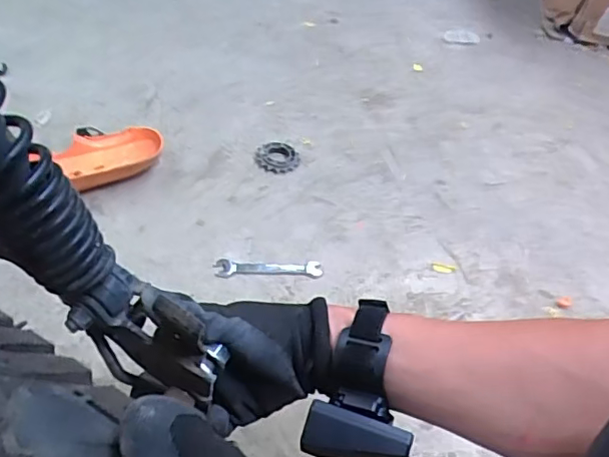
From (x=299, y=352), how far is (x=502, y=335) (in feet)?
0.433

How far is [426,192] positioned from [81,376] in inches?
28.49

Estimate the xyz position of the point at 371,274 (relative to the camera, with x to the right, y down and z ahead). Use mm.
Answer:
(84, 58, 715)

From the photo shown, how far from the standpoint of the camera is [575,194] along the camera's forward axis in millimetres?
872

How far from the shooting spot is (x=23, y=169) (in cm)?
28.6

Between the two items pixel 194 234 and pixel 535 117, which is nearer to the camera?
pixel 194 234

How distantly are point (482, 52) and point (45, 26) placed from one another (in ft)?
2.895

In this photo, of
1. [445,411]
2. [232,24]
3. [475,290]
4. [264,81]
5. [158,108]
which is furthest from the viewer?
[232,24]

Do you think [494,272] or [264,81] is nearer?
[494,272]

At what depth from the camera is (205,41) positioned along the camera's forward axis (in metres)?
1.090

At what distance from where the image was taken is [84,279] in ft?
1.044

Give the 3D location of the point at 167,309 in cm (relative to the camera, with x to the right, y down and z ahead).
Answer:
(-7.7, 4.6, 31.9)

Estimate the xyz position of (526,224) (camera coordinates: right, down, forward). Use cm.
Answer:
(31.8, -0.5, 81.3)

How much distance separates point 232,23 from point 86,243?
0.911m

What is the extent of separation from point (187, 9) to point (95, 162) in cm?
52.0

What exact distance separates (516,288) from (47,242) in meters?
0.595

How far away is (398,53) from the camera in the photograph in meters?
1.143

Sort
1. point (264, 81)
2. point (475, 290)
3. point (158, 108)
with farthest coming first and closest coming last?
point (264, 81) > point (158, 108) > point (475, 290)

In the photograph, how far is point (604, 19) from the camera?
1.151 m

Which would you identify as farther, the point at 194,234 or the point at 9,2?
the point at 9,2

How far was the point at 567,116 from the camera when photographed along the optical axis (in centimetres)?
103.9

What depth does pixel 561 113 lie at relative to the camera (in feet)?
3.432

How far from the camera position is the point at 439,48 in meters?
1.161
